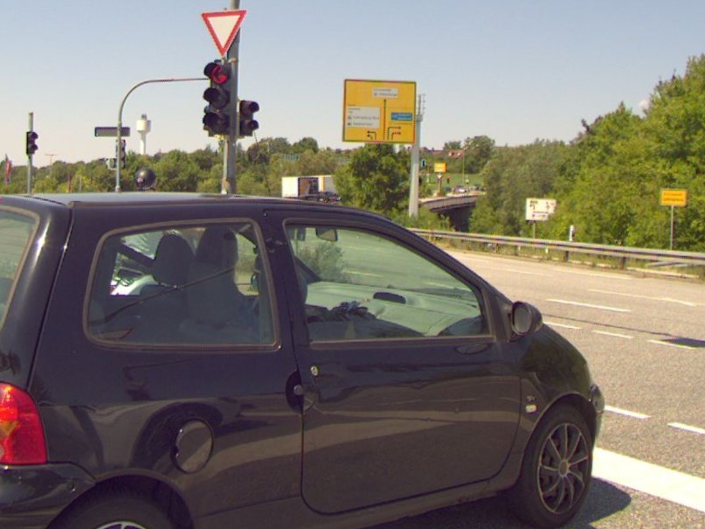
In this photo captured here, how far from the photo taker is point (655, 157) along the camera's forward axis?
44677 millimetres

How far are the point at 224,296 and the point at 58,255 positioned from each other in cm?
149

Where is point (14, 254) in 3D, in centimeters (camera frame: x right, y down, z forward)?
(-105, -2, 255)

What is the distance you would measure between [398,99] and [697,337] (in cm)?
4127

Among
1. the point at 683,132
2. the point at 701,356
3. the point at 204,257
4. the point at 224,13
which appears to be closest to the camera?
the point at 204,257

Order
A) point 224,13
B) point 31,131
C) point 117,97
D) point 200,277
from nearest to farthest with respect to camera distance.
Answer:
point 200,277, point 224,13, point 31,131, point 117,97

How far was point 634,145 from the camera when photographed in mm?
49905

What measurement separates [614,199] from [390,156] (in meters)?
17.2

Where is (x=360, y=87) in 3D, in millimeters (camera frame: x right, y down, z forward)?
(336, -9815, 50155)

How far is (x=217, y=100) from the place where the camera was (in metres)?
13.7

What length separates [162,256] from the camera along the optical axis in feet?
12.5

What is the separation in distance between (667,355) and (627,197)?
3739cm

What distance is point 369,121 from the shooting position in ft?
166

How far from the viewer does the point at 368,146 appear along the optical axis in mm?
61110

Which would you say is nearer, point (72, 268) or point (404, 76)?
point (72, 268)

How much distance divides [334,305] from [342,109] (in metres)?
46.6

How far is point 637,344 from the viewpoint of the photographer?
9.92 m

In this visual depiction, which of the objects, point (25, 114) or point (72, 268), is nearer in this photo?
point (72, 268)

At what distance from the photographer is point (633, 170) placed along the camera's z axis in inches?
1989

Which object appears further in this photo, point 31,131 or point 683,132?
point 683,132

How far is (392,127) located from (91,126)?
22.5 metres

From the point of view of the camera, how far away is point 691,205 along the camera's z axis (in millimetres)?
39836

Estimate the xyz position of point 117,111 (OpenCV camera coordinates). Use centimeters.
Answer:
(-917, -572, 3239)
